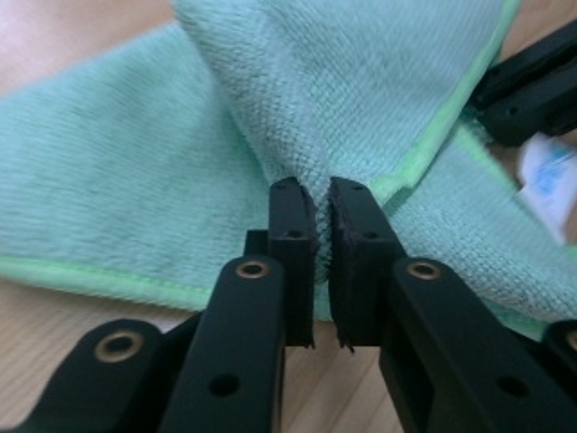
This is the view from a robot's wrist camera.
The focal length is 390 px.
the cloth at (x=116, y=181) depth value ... 12 centimetres
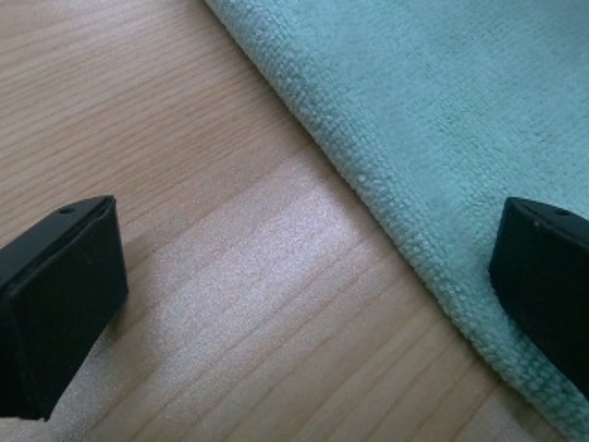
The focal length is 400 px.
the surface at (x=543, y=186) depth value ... 10 centimetres
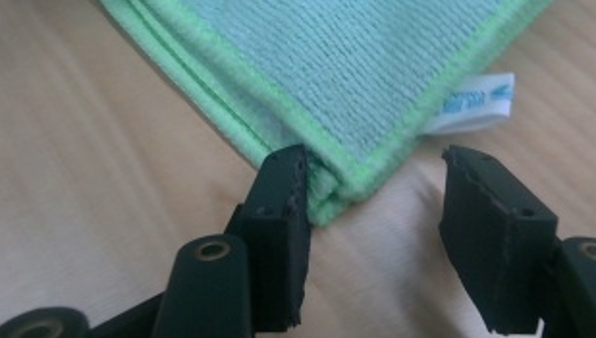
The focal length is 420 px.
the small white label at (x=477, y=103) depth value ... 11 centimetres
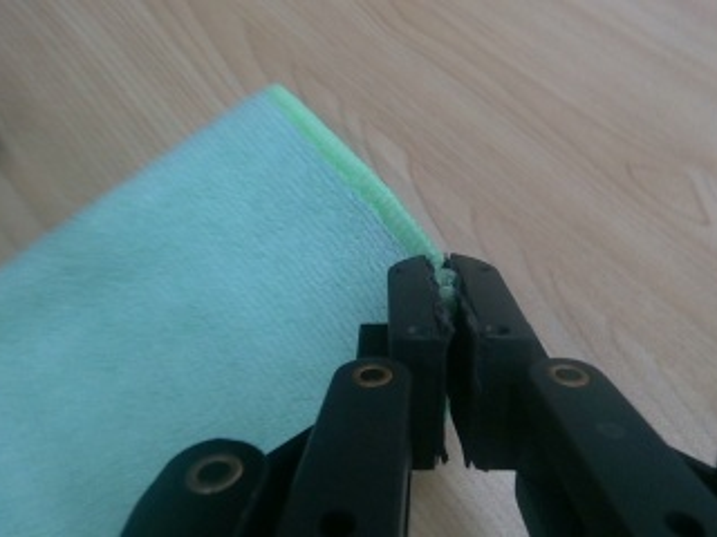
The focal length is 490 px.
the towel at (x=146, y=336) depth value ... 13 centimetres
